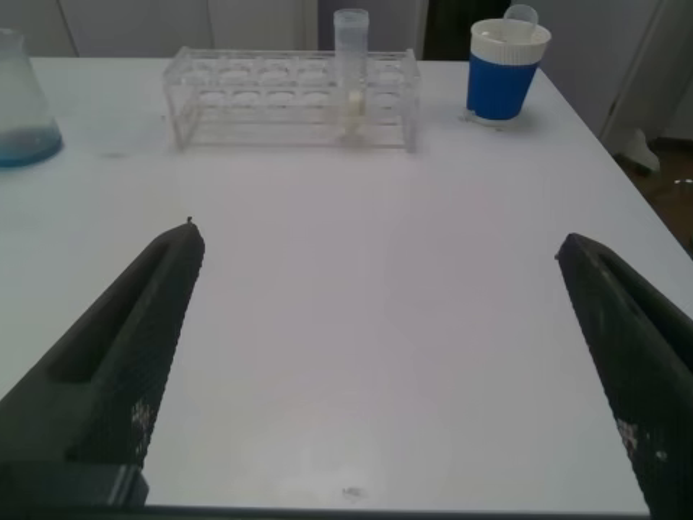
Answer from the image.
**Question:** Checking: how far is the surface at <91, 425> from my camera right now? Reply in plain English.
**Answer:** Relative to the camera, the surface at <91, 425> sits at a depth of 7.2 centimeters.

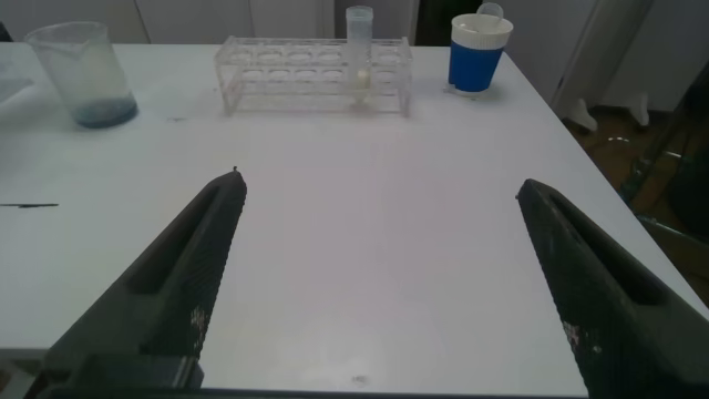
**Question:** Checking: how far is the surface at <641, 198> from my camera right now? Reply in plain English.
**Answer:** Relative to the camera, the surface at <641, 198> sits at a depth of 140.3 centimeters.

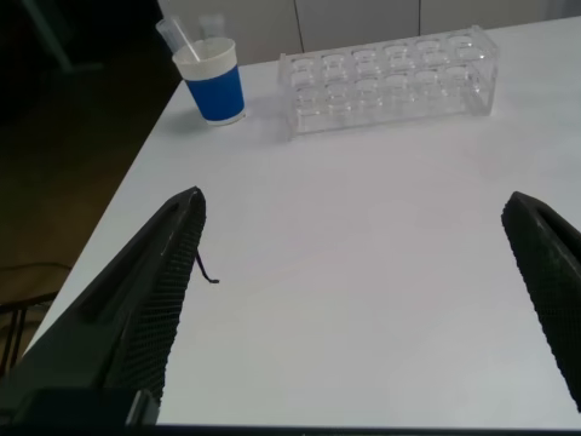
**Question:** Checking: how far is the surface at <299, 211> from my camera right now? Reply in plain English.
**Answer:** Relative to the camera, the surface at <299, 211> sits at a depth of 38.1 centimeters.

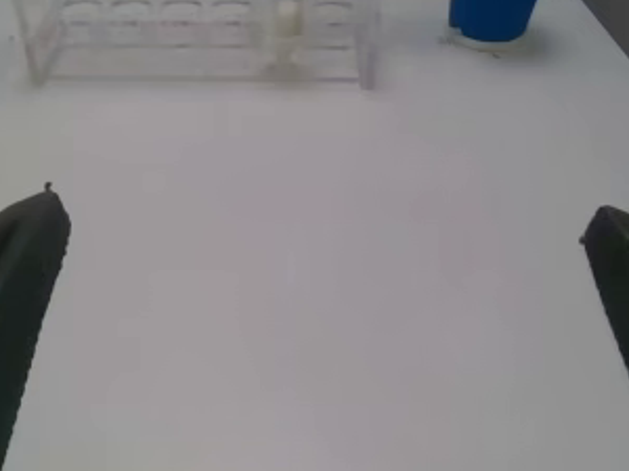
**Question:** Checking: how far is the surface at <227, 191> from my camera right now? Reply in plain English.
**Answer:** Relative to the camera, the surface at <227, 191> sits at a depth of 38.6 centimeters.

